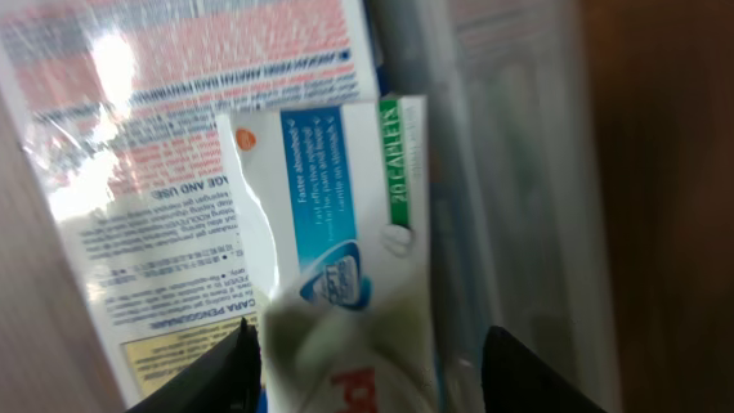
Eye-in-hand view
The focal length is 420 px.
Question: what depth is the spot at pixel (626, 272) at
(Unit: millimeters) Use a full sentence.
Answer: From where the picture was taken, the spot at pixel (626, 272) is about 182 millimeters away.

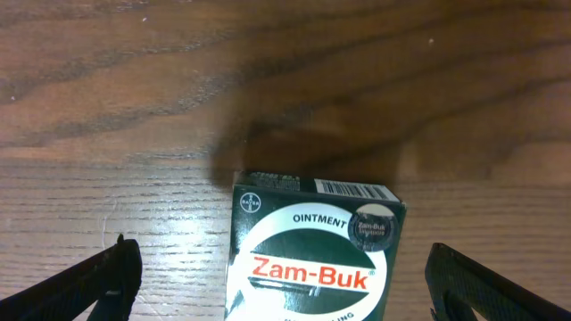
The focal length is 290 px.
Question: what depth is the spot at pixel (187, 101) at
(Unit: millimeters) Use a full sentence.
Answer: From where the picture was taken, the spot at pixel (187, 101) is about 124 millimeters away.

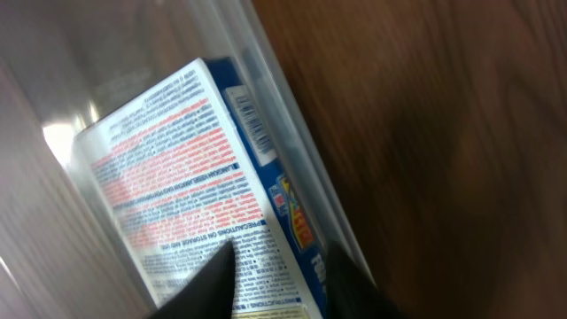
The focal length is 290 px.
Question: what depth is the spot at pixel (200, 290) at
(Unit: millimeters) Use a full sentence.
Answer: From where the picture was taken, the spot at pixel (200, 290) is about 63 millimeters away.

